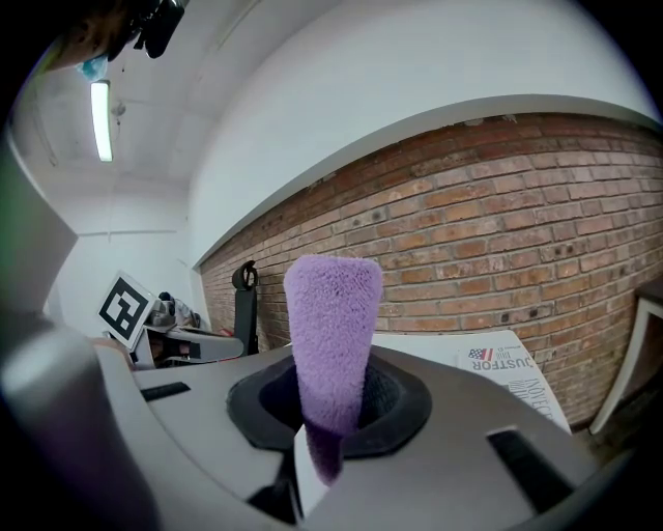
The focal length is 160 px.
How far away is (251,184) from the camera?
779 millimetres

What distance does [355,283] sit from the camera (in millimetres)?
63

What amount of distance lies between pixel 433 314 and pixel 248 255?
122.4 cm

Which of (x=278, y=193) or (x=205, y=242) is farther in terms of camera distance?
(x=205, y=242)

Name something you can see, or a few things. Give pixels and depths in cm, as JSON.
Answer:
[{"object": "cloth", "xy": [332, 332], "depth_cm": 5.9}]

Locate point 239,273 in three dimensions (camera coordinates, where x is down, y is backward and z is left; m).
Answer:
(0.047, -0.756, 0.498)

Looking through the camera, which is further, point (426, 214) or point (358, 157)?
point (358, 157)

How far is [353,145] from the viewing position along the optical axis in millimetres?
449

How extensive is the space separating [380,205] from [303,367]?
0.584 m

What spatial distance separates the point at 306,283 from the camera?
0.064 meters

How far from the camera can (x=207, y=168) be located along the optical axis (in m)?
1.366

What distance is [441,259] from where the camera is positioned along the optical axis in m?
0.447

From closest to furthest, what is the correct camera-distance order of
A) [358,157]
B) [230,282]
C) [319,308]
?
[319,308], [358,157], [230,282]

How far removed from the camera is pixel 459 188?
1.283 ft

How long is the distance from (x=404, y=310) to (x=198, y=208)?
97.63 inches

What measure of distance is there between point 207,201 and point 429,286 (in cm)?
201.5

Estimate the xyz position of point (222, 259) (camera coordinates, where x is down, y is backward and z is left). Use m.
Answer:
(-0.050, -1.506, 1.225)

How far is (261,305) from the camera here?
107.1 centimetres
